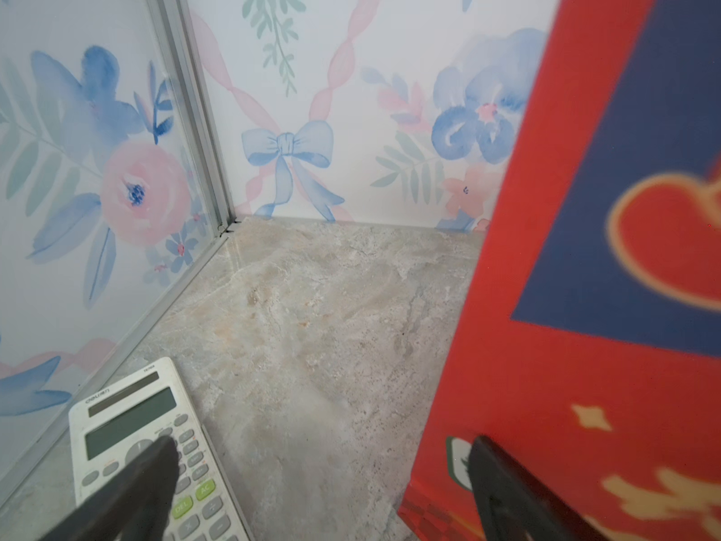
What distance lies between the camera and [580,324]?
6.5 centimetres

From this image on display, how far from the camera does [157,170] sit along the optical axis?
1.226ft

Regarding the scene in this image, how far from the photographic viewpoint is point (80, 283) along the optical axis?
0.280 metres

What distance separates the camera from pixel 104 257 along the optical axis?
0.999ft

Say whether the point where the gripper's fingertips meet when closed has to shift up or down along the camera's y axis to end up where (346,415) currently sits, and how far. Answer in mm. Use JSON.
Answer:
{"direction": "down", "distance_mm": 52}

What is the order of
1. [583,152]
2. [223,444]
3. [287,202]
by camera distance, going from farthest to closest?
[287,202], [223,444], [583,152]

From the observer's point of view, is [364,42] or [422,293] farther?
[364,42]

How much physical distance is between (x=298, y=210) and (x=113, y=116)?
0.264 m

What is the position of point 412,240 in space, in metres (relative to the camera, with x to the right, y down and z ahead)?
(0.069, -0.038, 0.428)

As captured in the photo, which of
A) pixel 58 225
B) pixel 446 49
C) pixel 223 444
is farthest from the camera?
pixel 446 49

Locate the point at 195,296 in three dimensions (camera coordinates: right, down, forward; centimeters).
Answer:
(-19.2, 2.8, 32.9)

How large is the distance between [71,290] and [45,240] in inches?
2.03

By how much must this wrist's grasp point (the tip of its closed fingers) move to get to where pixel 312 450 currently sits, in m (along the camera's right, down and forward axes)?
(-0.023, 0.068, 0.119)

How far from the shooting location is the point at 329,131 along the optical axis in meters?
0.431

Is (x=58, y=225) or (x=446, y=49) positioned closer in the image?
(x=58, y=225)

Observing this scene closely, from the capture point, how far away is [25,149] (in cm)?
22.5

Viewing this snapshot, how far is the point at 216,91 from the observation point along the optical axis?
415 mm

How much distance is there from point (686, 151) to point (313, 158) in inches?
17.53

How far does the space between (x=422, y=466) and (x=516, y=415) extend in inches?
2.35

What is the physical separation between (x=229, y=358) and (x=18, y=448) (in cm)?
19.8

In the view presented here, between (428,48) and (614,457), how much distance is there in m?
0.414

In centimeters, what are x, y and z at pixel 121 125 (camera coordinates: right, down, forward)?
(-27.1, -15.4, 31.7)

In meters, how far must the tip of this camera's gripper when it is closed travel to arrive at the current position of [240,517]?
0.125

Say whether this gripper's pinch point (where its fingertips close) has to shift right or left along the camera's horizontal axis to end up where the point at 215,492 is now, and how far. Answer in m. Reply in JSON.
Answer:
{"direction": "left", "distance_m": 0.078}

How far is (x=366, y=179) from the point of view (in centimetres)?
46.3

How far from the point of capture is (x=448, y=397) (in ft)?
0.312

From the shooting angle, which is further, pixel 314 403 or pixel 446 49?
pixel 446 49
